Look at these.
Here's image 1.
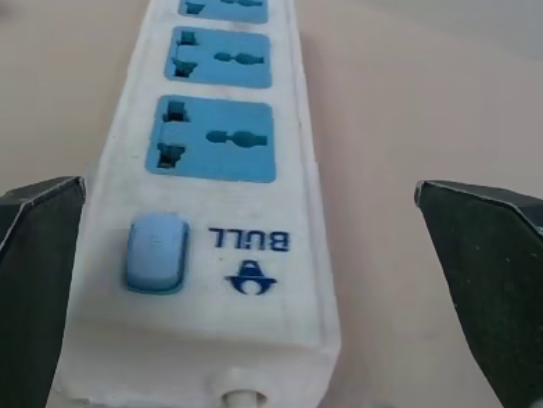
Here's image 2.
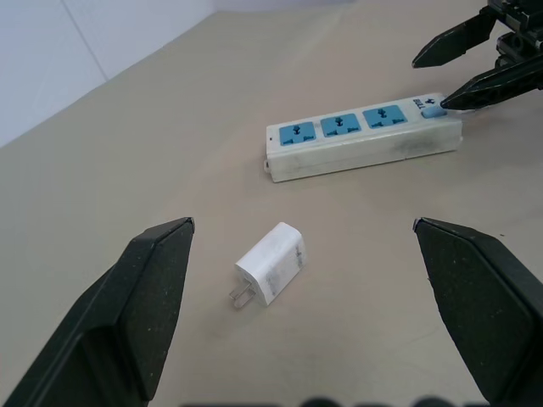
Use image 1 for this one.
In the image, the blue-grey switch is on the left.
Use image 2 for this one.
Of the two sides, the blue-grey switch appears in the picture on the right.
